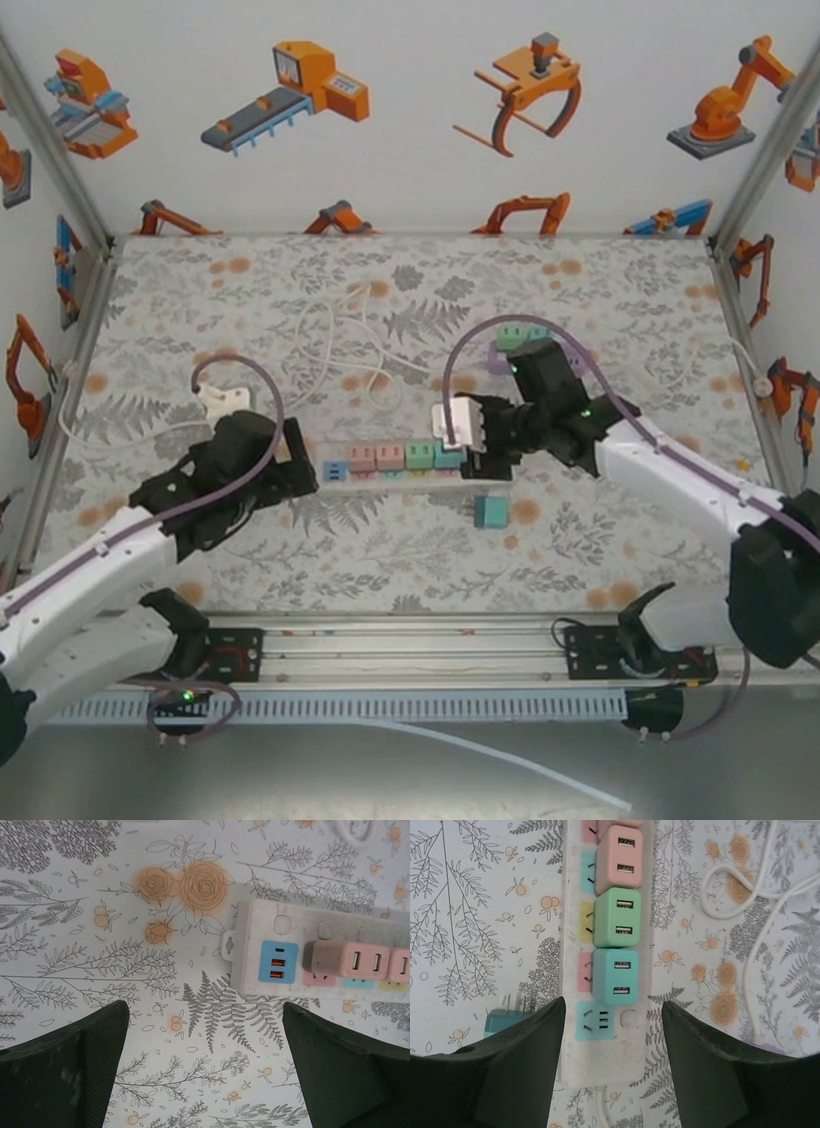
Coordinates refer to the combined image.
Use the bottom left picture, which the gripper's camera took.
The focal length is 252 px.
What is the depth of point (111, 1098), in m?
0.220
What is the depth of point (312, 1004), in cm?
25.6
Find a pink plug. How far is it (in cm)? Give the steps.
Location: (346, 961)
Edge pixels: (348, 978), (352, 942)
Apparent size = sqrt((352 - 348)^2 + (978 - 942)^2) = 36 px
Actual size: about 2.4 cm
Depth = focal length * actual size / apparent size = 252 * 2.4 / 36 = 16.8 cm
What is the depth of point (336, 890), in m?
0.248
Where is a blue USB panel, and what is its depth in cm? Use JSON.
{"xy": [278, 961], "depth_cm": 21.0}
